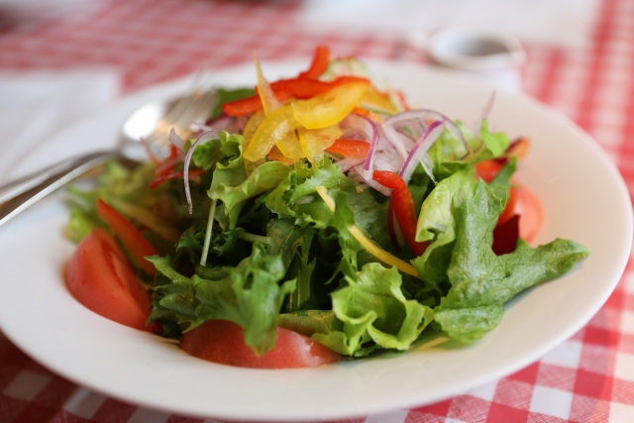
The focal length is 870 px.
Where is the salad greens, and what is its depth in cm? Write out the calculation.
Position in the image: (321, 245)
Edges: (71, 229), (582, 257)
Apparent span = sqrt((582 - 71)**2 + (257 - 229)**2) = 512 px
True span ~ 19.5 cm
Depth = focal length * true span / apparent span = 870 * 19.5 / 512 = 33.1 cm
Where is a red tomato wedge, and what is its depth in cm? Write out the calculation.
Position in the image: (242, 356)
Edges: (180, 340), (341, 358)
Apparent span = sqrt((341 - 180)**2 + (358 - 340)**2) = 162 px
True span ~ 5.7 cm
Depth = focal length * true span / apparent span = 870 * 5.7 / 162 = 30.6 cm
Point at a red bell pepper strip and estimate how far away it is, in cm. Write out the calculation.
Position in the image: (287, 93)
Edges: (222, 109), (366, 78)
Apparent span = sqrt((366 - 222)**2 + (109 - 78)**2) = 147 px
True span ~ 6.2 cm
Depth = focal length * true span / apparent span = 870 * 6.2 / 147 = 36.7 cm
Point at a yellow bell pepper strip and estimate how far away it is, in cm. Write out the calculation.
Position in the image: (369, 242)
Edges: (316, 188), (419, 276)
Apparent span = sqrt((419 - 316)**2 + (276 - 188)**2) = 135 px
True span ~ 5.2 cm
Depth = focal length * true span / apparent span = 870 * 5.2 / 135 = 33.5 cm
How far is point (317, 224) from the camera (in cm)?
32.6
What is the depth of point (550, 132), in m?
0.41
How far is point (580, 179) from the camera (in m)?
0.37
